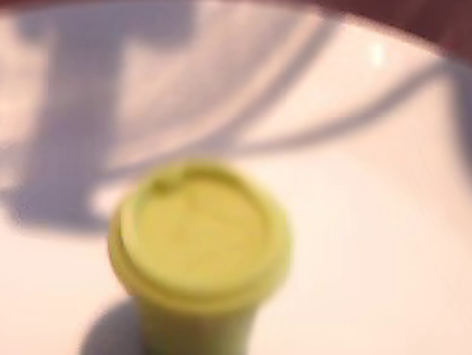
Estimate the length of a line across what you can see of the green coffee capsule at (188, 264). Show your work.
Physical span: about 2.8 cm
Edges: (111, 227), (264, 302)
Span in pixels = sqrt((264 - 111)^2 + (302 - 227)^2) = 170 px
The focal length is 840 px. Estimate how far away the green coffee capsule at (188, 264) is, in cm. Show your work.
Distance = focal length * physical span / span in pixels = 840 * 2.8 / 170 = 13.8 cm
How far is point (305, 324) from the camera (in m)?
0.165
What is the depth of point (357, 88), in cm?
20.0
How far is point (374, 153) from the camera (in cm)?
19.1
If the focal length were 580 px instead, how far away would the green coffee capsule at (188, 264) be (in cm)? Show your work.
Distance = focal length * physical span / span in pixels = 580 * 2.8 / 170 = 9.6 cm
